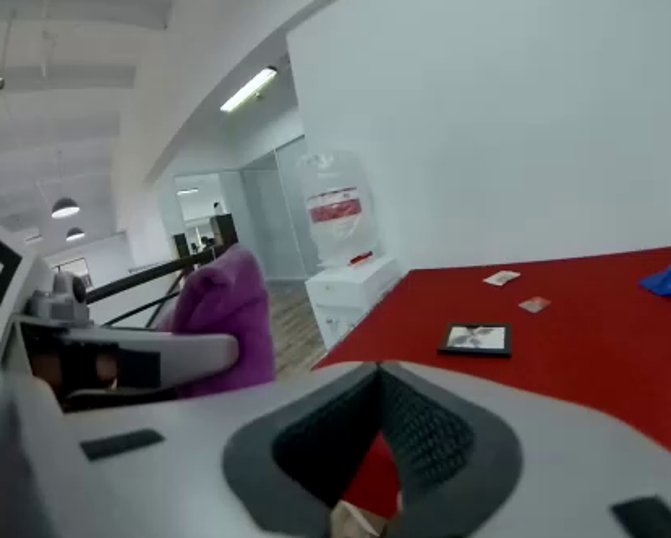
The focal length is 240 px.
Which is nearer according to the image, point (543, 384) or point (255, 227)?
point (543, 384)

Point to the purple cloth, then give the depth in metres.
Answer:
(226, 316), 0.161 metres

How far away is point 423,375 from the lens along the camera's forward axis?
0.300 ft

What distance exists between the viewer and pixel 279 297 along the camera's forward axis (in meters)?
4.29

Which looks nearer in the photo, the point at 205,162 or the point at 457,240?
the point at 457,240

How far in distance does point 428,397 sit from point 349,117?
1169mm

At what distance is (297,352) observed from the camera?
7.900 feet

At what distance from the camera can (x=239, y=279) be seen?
162mm

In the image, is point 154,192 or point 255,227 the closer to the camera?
point 154,192

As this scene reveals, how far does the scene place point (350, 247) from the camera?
922 mm

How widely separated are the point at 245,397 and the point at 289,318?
3313 millimetres

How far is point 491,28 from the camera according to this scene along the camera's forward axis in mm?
516

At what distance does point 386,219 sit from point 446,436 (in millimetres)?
1049

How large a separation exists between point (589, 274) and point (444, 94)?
0.81 m

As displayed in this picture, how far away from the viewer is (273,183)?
4.27 metres

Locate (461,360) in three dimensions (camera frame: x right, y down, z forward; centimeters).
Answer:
(25.3, 19.6, 45.4)

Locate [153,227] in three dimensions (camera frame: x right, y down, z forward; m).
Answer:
(-3.092, -0.618, 3.715)

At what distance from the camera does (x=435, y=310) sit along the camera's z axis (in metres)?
0.68
